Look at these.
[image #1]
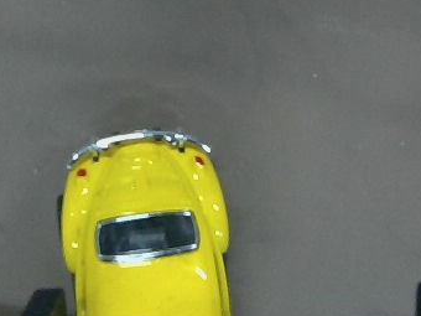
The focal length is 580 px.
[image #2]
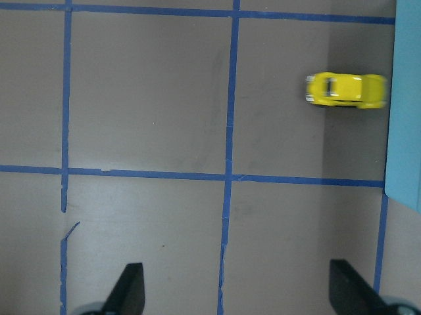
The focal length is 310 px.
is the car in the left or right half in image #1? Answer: left
